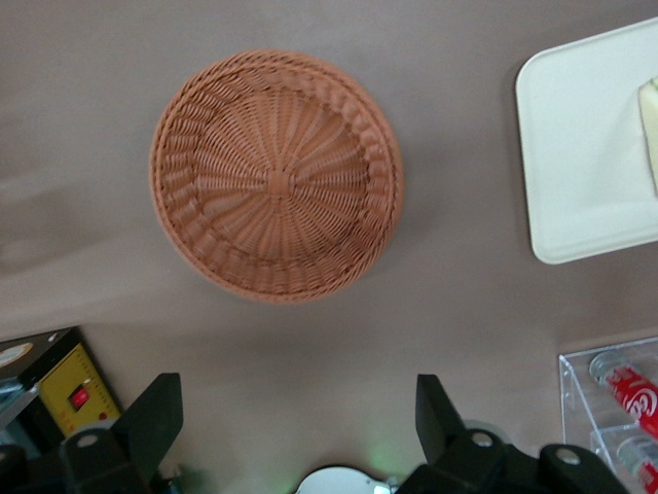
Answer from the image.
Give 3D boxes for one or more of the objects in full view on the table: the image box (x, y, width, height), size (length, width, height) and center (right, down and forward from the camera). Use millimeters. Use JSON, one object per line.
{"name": "brown wicker basket", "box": [150, 50, 253, 253], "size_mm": [283, 279, 60], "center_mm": [-61, -75, 484]}

